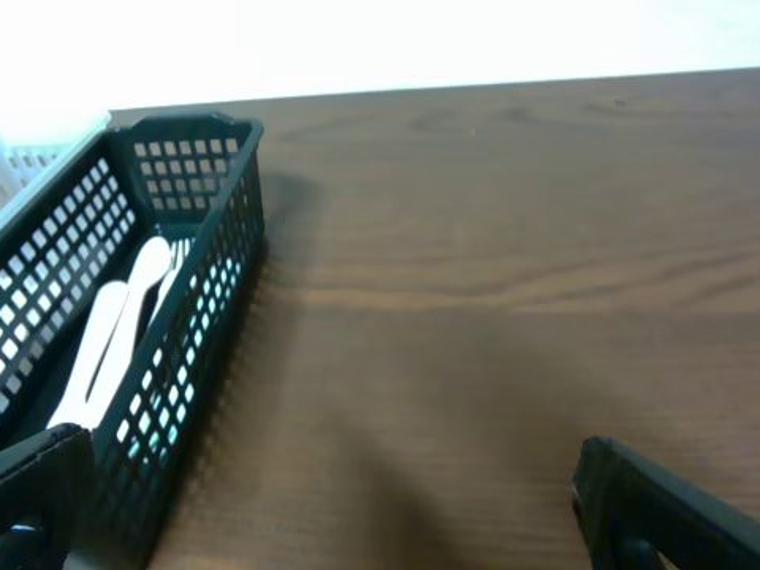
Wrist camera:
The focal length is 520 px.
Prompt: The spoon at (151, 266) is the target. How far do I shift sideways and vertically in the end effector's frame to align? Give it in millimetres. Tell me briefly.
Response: Shift 131 millimeters to the left and 71 millimeters down.

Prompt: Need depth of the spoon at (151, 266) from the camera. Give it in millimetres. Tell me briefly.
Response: Estimated at 368 millimeters.

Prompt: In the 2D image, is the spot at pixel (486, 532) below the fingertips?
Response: Yes.

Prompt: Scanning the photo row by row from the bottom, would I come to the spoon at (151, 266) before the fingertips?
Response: No.

